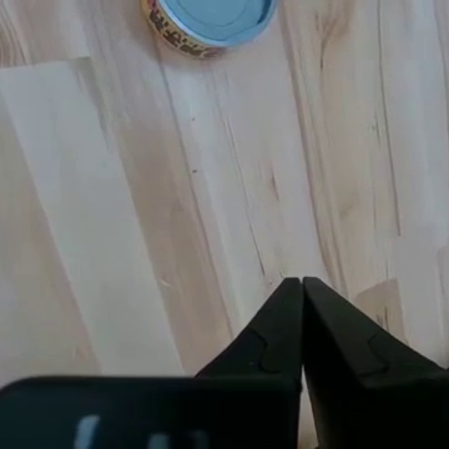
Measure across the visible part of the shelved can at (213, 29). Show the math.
Physical span ≈ 5.9 cm
Edge pixels: (154, 29), (263, 29)
Span in the image = 263 − 154 = 109 px
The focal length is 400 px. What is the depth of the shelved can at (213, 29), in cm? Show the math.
Distance = focal length × physical span ÷ span in the image = 400 × 5.9 ÷ 109 = 21.7 cm
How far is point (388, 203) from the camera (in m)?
0.306
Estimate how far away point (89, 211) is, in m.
0.216
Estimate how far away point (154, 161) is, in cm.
22.7
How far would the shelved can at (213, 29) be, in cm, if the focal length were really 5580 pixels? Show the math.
Distance = focal length × physical span ÷ span in the image = 5580 × 5.9 ÷ 109 = 302.0 cm
